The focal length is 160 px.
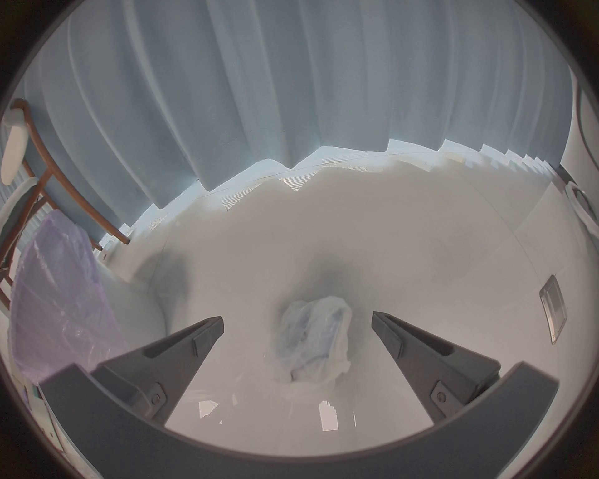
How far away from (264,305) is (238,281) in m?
0.065

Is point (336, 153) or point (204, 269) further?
point (336, 153)

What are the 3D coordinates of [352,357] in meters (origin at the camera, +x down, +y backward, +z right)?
(0.139, -0.160, 0.062)

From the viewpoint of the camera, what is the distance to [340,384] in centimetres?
14.3

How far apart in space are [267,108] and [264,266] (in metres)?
0.331

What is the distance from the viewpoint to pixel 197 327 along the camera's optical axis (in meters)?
0.069

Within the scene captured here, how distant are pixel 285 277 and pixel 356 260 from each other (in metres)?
0.111

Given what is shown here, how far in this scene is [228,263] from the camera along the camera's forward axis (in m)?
0.280

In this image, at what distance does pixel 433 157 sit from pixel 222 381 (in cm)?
69.4

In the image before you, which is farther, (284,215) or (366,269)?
(284,215)

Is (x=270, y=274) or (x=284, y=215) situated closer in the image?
(x=270, y=274)

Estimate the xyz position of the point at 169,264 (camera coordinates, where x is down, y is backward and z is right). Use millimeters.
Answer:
(58, -307, -297)

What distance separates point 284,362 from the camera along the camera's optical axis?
13.1 cm

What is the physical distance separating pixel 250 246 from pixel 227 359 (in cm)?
19.1

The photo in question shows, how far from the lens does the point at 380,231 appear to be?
25.7 cm

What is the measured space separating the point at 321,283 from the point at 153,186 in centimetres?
51.3

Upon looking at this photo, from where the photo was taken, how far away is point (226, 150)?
0.359 metres

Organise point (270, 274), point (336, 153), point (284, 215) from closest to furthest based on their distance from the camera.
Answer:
point (270, 274)
point (284, 215)
point (336, 153)

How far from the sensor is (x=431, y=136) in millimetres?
329

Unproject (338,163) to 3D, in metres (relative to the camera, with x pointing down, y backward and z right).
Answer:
(-0.209, -0.412, 0.108)

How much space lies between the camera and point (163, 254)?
0.333 metres

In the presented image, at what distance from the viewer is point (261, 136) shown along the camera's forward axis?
36.5 centimetres

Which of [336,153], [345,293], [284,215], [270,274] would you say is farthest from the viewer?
[336,153]
